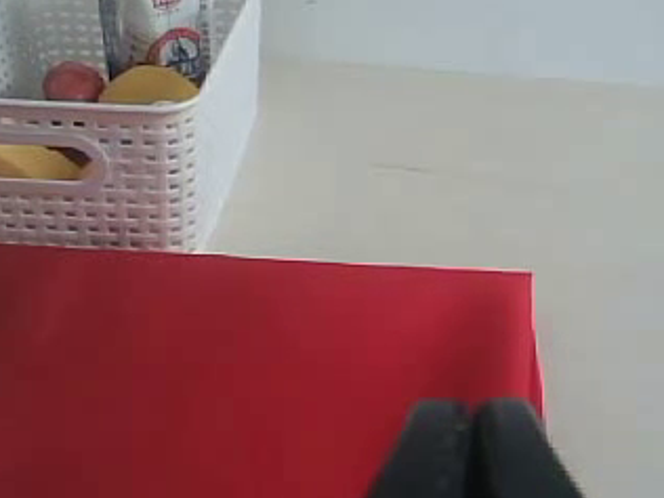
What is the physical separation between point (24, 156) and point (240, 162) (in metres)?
0.143

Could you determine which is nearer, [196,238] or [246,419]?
[246,419]

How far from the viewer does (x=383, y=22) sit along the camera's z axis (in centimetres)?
68.3

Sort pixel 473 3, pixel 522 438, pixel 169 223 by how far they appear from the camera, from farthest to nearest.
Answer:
pixel 473 3 > pixel 169 223 > pixel 522 438

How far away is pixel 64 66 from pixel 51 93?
2.5 centimetres

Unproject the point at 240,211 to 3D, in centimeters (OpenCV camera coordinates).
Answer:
(-4.6, -2.0, 54.2)

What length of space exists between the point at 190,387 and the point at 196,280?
6.6 cm

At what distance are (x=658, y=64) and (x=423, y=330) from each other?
33.1 cm

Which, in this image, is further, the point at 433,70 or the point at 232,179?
the point at 433,70

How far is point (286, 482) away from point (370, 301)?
0.336ft

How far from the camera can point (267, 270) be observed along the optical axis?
1.539 feet

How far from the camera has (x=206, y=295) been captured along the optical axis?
0.455 meters

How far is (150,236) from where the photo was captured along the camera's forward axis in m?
0.483

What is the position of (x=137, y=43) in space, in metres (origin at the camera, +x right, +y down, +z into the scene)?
(-0.104, -0.112, 0.575)

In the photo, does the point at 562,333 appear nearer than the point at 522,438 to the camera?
No

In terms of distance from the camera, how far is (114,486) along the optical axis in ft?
1.224

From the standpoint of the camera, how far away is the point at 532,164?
0.581 meters

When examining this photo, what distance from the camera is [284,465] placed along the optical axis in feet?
1.236

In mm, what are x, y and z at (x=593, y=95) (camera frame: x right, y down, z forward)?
(170, -100, 658)

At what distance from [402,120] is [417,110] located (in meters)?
0.019

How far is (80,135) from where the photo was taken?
17.68 inches

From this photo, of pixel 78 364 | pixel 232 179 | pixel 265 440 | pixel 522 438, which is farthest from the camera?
pixel 232 179

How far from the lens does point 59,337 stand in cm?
43.8
